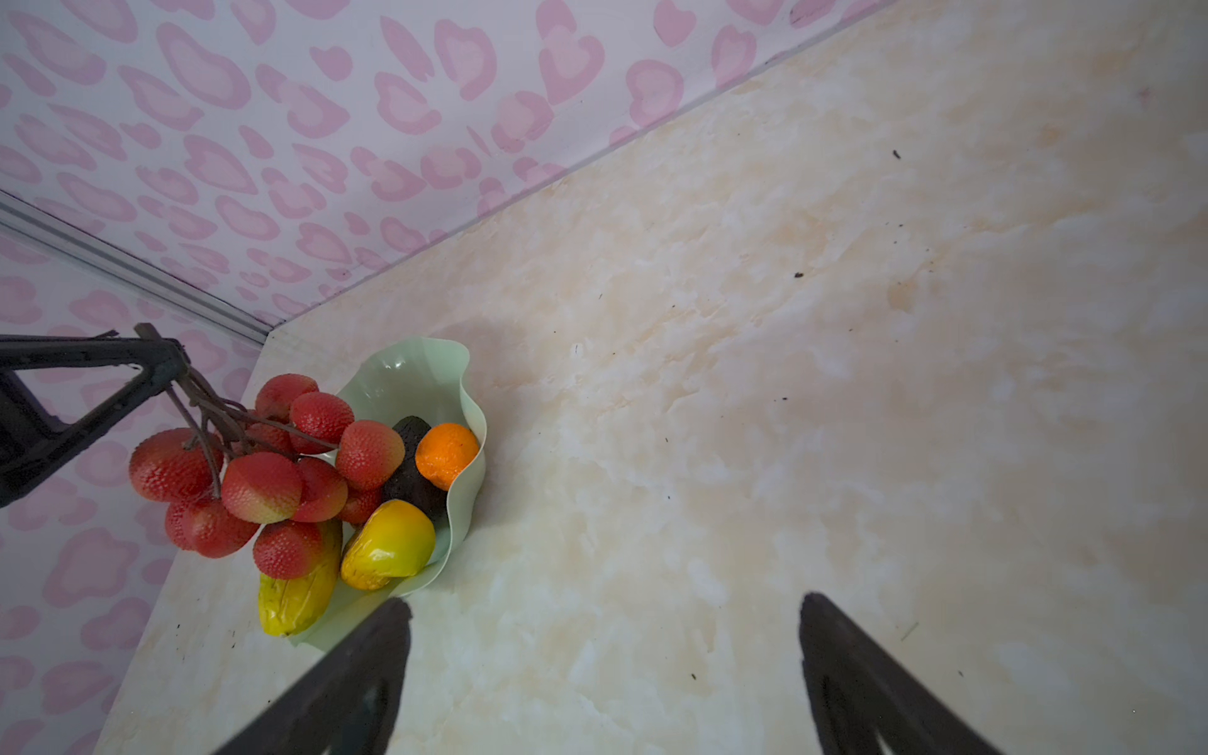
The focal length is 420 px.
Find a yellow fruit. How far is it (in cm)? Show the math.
Location: (387, 552)
Edges: (361, 529), (416, 573)
Size in pixels = √((416 − 361)² + (573 − 529)²) = 70 px
Physical size ≈ 4.4 cm
Distance = focal length × physical size ÷ size in pixels = 420 × 4.4 ÷ 70 = 26.4 cm
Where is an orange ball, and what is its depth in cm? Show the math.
Location: (447, 452)
Edges: (425, 476), (464, 428)
Size in pixels = √((464 − 425)² + (476 − 428)²) = 62 px
Physical size ≈ 4.4 cm
Distance = focal length × physical size ÷ size in pixels = 420 × 4.4 ÷ 62 = 29.8 cm
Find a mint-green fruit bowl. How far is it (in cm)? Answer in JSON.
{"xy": [409, 381], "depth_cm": 38.2}
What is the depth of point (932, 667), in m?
0.177
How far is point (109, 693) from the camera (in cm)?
55.6
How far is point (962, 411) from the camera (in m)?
0.206
